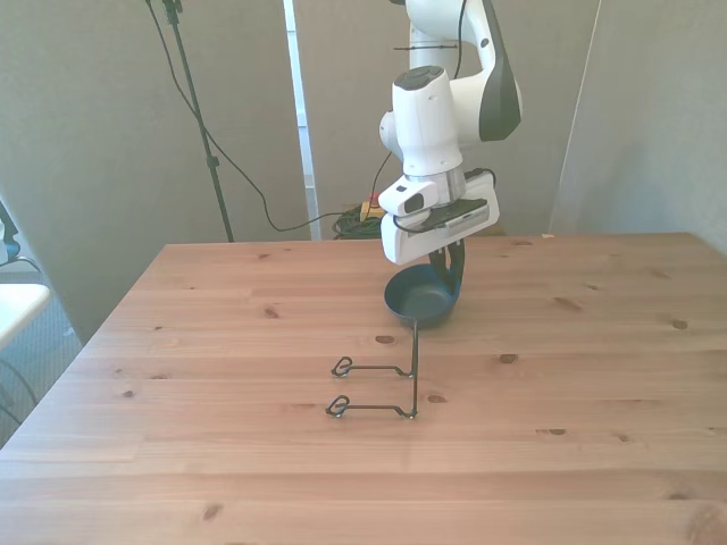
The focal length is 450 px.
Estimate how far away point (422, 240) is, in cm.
67.0
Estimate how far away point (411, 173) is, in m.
0.630
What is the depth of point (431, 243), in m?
0.678
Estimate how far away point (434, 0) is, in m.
0.710
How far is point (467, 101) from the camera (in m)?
0.636
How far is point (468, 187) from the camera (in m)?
0.675
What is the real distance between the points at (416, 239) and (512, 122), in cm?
21.6
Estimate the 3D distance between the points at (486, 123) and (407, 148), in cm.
12.7
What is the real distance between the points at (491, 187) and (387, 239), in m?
0.184
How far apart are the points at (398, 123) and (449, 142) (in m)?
0.074
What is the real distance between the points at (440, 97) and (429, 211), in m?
0.160
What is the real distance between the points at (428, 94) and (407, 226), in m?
0.181
